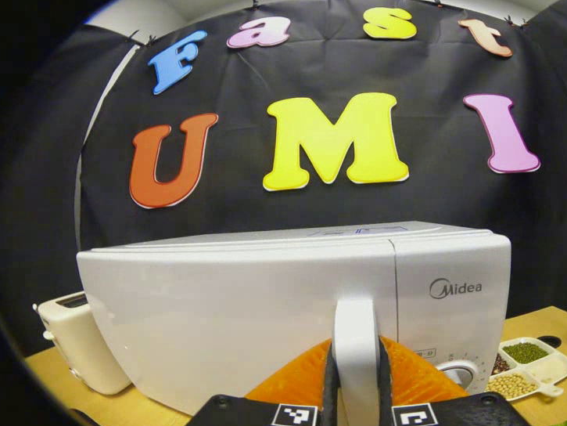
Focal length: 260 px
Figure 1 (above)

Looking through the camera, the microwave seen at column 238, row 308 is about 14 cm away.
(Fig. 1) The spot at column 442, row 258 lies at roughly 11 cm from the camera.
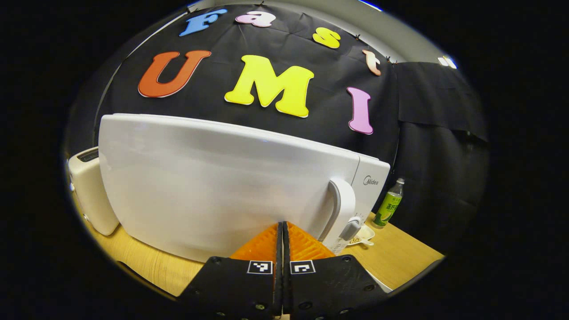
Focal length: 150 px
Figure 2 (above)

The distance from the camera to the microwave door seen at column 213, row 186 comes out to 11 cm.
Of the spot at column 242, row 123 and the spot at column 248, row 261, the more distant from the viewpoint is the spot at column 242, row 123.
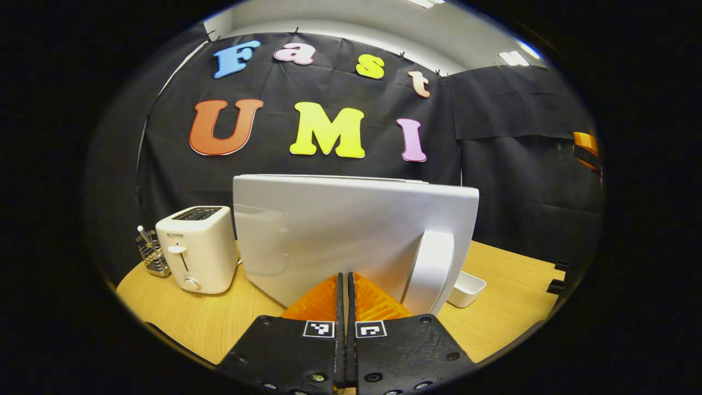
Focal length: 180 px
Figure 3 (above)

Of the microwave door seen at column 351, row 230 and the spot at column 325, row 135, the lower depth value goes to the microwave door seen at column 351, row 230.
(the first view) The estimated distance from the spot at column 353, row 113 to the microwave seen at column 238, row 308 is 64 cm.
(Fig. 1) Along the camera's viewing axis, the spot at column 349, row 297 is 12 cm out.
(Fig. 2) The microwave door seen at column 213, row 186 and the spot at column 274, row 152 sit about 6 cm from each other.
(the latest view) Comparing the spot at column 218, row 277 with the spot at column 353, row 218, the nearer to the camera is the spot at column 353, row 218.
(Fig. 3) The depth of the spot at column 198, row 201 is 52 cm.
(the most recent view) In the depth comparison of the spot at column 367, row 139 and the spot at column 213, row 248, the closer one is the spot at column 213, row 248.
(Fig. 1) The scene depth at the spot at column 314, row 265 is 13 cm.
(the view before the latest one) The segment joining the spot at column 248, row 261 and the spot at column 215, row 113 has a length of 56 cm.
